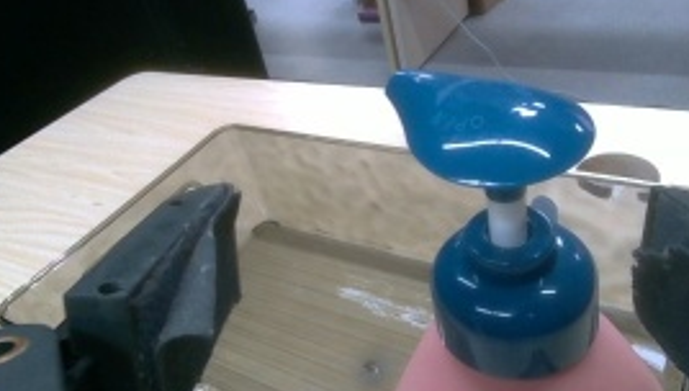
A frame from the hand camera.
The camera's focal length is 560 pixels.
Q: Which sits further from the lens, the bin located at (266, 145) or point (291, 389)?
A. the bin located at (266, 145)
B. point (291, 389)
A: A
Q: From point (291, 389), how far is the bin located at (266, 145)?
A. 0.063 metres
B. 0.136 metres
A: B
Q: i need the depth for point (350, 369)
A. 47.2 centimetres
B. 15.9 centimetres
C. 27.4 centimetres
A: C
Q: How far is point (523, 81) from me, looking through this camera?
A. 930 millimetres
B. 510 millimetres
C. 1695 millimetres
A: C
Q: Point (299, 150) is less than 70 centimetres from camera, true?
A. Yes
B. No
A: A
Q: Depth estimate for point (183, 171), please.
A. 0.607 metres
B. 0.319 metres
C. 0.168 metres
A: B
